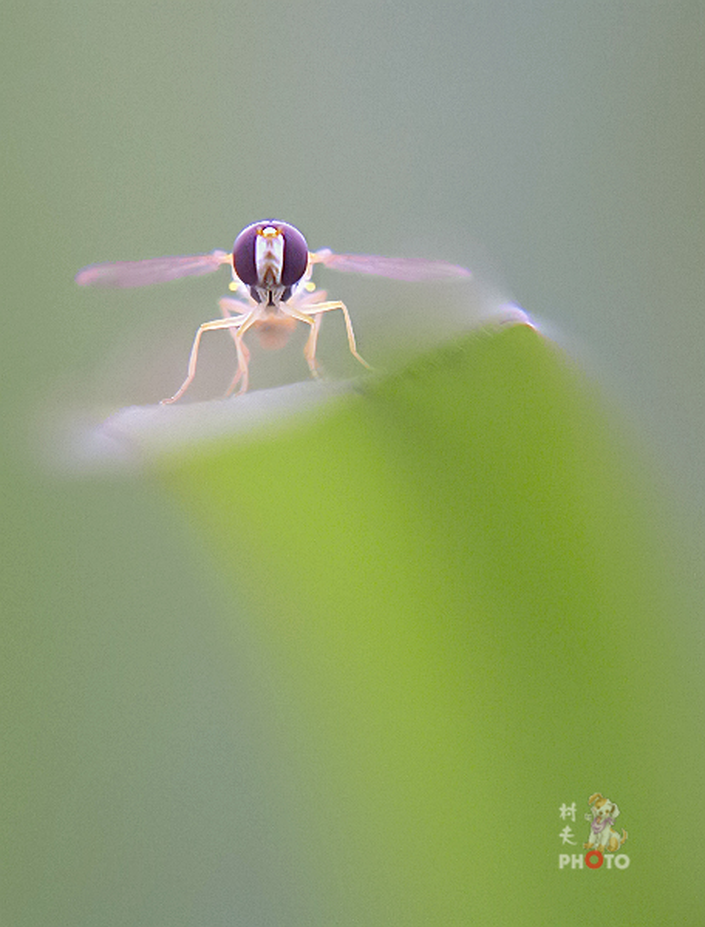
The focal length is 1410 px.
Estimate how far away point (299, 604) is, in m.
0.027
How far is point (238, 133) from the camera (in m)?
0.051
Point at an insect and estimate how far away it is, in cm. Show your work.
Pixel: (265, 288)
Edge pixels: (79, 285), (469, 275)
Apparent size = √((469 - 79)² + (285 - 275)²) = 390 px
True size ≈ 1.2 cm
Depth = focal length × true size / apparent size = 1410 × 1.2 / 390 = 4.3 cm
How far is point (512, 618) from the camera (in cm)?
2.6
